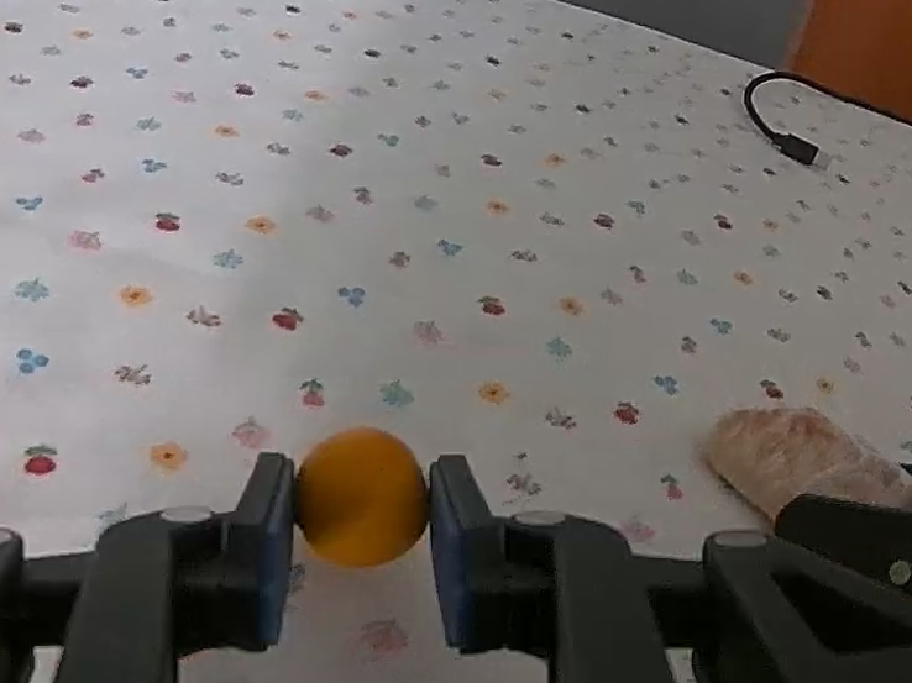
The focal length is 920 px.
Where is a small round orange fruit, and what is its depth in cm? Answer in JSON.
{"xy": [358, 495], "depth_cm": 14.8}
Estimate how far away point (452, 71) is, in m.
0.379
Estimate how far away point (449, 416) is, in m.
0.213
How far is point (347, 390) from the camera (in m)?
0.212
